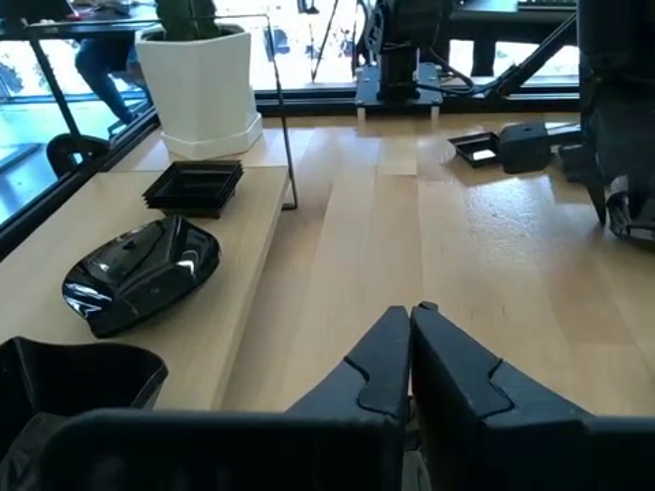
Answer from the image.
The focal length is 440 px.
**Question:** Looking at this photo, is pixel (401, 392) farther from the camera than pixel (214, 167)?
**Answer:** No.

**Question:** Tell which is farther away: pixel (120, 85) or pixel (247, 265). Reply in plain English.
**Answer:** Comparing pixel (120, 85) with pixel (247, 265), the object at greater depth is pixel (120, 85).

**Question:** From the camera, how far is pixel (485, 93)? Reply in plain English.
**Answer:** The camera is separated from pixel (485, 93) by 640 millimetres.

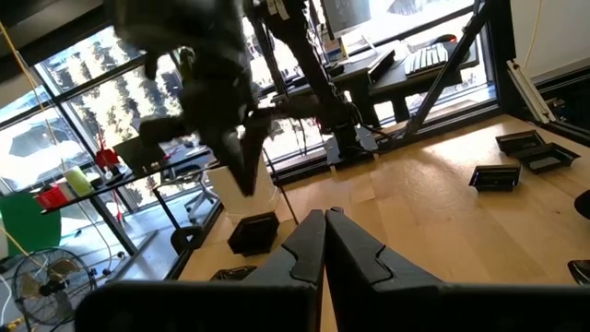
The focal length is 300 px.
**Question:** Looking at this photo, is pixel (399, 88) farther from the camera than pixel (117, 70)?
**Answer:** No.

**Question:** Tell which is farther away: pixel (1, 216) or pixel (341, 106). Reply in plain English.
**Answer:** Comparing pixel (1, 216) with pixel (341, 106), the object at greater depth is pixel (1, 216).

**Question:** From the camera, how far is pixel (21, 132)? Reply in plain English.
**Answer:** The camera is separated from pixel (21, 132) by 3438 millimetres.

